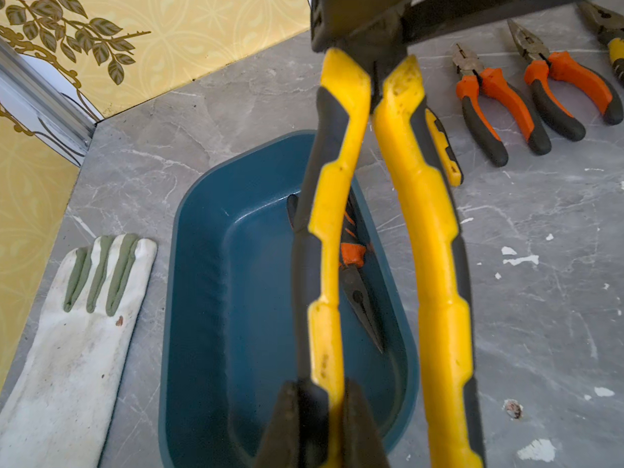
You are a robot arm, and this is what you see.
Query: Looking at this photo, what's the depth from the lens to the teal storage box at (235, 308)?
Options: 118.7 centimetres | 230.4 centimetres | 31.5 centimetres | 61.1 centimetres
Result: 31.5 centimetres
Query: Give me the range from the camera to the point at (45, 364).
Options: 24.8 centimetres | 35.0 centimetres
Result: 35.0 centimetres
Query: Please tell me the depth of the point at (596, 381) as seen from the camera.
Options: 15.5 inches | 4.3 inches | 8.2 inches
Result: 8.2 inches
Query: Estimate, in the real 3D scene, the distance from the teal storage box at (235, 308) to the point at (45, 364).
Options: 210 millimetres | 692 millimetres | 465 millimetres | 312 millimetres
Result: 210 millimetres
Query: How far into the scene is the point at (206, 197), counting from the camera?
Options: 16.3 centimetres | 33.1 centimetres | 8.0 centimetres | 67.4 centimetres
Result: 33.1 centimetres
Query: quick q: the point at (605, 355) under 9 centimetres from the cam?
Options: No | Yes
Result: No
